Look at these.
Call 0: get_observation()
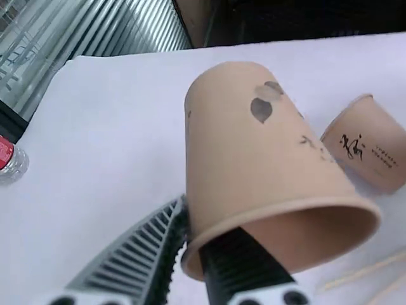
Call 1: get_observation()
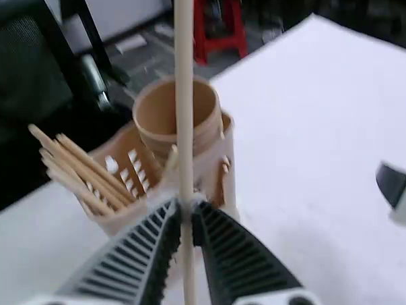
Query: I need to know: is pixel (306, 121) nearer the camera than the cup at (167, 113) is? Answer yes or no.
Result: no
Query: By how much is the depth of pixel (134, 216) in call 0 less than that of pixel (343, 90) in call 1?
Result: 150 mm
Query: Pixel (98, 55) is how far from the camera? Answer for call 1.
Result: 1878 mm
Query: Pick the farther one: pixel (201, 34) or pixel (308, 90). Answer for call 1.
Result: pixel (201, 34)
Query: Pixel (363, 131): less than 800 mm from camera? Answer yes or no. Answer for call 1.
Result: yes
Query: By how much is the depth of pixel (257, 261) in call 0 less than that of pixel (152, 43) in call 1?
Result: 2131 mm
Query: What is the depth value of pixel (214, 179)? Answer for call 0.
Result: 113 mm
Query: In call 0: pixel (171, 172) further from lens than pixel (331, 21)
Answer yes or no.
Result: no
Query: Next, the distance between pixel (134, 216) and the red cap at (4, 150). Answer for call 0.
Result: 236 mm
